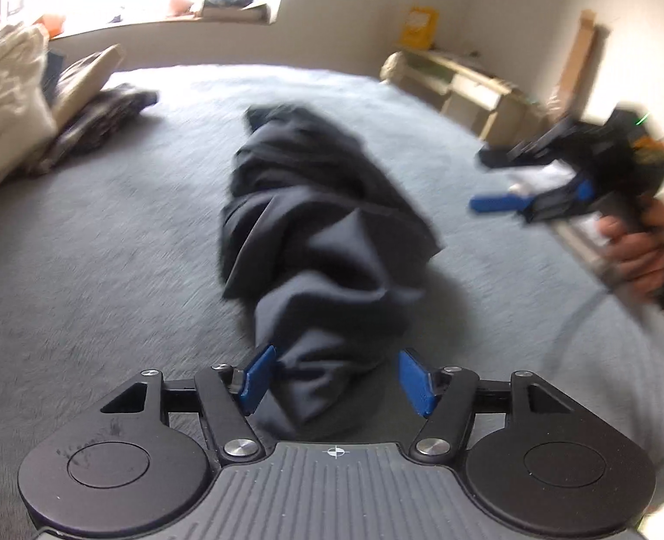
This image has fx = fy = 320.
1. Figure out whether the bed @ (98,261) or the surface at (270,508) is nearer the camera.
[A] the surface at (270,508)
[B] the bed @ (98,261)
A
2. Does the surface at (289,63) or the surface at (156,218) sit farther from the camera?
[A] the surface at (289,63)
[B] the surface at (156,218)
A
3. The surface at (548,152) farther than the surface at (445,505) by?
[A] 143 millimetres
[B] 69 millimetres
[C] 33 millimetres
A
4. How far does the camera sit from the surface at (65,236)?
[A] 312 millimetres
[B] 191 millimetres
B
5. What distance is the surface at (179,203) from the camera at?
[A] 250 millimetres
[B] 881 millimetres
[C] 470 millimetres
A
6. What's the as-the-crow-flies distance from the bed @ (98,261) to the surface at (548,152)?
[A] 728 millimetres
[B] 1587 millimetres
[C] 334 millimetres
C
